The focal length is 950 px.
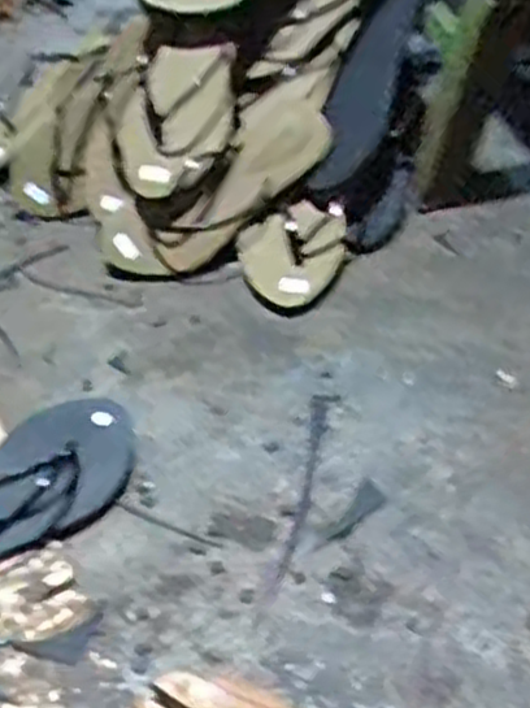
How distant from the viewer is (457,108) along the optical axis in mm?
987

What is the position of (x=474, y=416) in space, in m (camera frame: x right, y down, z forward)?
(0.177, 0.054, 0.818)

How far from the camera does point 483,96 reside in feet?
3.499

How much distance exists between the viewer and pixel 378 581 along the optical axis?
70.1 centimetres

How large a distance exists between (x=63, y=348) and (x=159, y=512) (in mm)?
224

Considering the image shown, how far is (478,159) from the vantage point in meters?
1.026

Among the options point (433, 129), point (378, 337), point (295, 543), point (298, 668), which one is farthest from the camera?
point (433, 129)

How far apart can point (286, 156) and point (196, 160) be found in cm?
8.6

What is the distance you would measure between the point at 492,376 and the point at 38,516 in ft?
1.345

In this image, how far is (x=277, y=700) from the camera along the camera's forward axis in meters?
0.628

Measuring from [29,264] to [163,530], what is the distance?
36.5 centimetres

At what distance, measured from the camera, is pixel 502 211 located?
98.9 cm

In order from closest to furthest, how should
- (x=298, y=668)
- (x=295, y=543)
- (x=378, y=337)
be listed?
1. (x=298, y=668)
2. (x=295, y=543)
3. (x=378, y=337)

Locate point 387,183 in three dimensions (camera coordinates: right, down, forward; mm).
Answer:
(122, -168, 991)

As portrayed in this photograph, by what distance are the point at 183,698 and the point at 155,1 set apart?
25.97 inches

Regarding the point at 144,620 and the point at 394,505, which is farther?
the point at 394,505

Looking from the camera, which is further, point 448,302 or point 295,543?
point 448,302

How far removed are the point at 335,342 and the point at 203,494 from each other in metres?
0.211

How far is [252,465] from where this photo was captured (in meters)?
0.786

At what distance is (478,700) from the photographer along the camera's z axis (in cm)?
63.5

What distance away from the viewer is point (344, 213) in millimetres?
955

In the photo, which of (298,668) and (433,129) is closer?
(298,668)

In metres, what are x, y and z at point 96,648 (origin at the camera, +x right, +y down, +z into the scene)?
(-0.120, 0.212, 0.658)
